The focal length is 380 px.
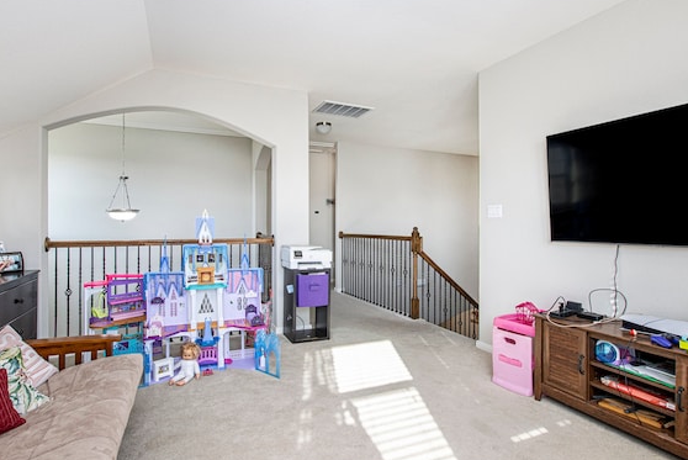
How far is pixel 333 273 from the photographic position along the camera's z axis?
700 centimetres

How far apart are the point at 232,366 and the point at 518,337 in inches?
89.4

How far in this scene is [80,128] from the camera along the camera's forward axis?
5.50m

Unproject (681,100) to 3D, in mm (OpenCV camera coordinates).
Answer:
(2006, -772, 2304)

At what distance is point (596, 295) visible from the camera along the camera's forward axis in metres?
2.76

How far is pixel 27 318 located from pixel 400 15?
376 centimetres

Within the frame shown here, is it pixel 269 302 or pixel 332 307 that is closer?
pixel 269 302

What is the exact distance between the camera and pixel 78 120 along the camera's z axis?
352 cm

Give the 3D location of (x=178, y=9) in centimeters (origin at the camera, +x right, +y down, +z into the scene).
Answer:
(-117, -155, 261)

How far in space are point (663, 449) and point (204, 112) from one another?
4.27 m

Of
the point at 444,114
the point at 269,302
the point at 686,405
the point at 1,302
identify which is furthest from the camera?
the point at 444,114

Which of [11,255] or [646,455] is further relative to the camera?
[11,255]

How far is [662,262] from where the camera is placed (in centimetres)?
240

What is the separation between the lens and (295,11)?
2658mm

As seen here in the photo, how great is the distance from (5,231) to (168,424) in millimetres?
2538

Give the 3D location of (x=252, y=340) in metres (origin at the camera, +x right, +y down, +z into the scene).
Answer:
(-0.89, 1.07, 3.65)

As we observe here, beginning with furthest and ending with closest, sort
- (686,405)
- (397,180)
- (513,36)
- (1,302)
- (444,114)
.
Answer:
(397,180) > (444,114) > (513,36) > (1,302) > (686,405)

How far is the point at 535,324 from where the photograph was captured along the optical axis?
2622 millimetres

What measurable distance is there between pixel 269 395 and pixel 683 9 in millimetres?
3564

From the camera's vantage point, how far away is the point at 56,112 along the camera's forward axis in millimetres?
3359

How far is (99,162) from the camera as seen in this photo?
5.60m

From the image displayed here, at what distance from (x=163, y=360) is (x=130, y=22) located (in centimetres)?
250

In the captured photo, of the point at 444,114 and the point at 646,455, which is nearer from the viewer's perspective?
the point at 646,455
